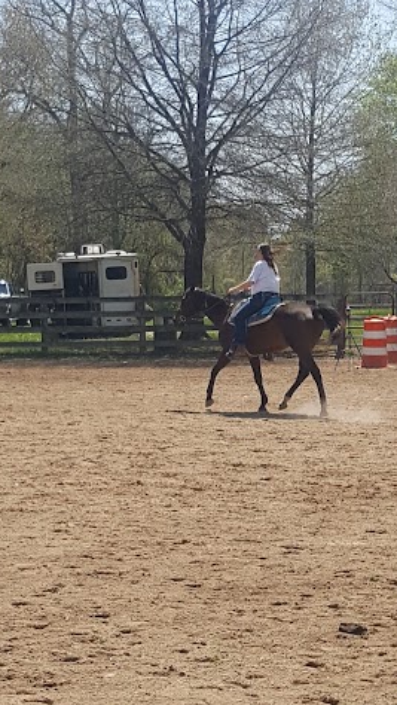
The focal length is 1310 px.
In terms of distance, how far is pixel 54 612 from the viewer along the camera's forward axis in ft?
21.8

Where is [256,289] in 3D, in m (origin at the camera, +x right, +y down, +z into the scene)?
(0.71, -0.77, 16.07)

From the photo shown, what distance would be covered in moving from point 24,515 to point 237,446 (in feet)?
13.0

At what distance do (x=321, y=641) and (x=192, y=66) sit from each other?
25958 mm

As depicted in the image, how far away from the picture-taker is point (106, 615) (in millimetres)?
6551

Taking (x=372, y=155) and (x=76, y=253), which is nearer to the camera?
(x=372, y=155)

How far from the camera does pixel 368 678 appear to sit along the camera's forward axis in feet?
17.8

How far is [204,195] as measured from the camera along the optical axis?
101 feet

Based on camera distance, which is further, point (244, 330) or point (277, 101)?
point (277, 101)

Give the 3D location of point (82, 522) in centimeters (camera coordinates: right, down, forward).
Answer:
(-79, 117, 900)

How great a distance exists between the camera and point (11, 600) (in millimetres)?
6913

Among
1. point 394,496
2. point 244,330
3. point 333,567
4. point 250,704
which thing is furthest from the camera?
point 244,330

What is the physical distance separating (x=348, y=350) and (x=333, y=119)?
22.2 ft

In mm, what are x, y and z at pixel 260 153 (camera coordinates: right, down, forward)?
(1450, -4609, 30446)

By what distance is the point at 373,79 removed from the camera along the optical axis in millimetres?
35246

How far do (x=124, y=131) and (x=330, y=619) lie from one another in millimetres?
25161

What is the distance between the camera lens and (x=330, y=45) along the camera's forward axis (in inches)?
1223

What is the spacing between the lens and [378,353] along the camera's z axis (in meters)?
23.3

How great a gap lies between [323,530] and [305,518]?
469 mm

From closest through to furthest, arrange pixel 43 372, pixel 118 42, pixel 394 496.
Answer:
pixel 394 496, pixel 43 372, pixel 118 42

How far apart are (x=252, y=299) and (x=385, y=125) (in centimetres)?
2045

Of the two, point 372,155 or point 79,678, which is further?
point 372,155

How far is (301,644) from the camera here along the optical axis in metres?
5.98
